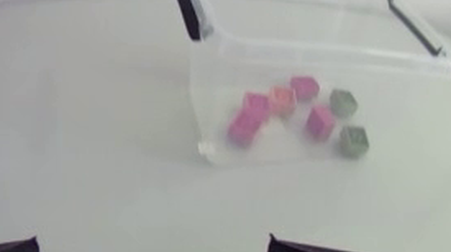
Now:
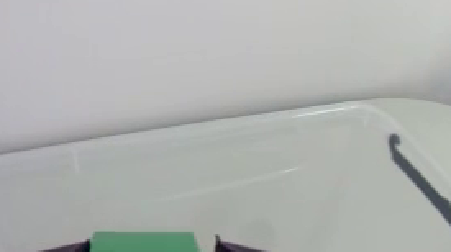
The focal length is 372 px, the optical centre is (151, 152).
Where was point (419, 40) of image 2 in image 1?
out of view
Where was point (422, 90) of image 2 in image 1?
[442, 29]
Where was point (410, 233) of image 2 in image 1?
[395, 41]
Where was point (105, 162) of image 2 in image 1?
out of view
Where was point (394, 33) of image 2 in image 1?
out of view
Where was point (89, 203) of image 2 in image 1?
out of view
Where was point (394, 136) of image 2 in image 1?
out of view
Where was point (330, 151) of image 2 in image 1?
out of view
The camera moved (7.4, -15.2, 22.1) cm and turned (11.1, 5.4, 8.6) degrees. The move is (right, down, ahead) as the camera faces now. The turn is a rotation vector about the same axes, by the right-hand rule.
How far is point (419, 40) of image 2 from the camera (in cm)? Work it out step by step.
In image 1: out of view, so can't triangulate
Estimated depth ≈ 55.3 cm
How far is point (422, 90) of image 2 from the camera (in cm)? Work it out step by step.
In image 1: (442, 29)
Lens distortion: too large to triangulate
Estimated depth ≈ 64.7 cm
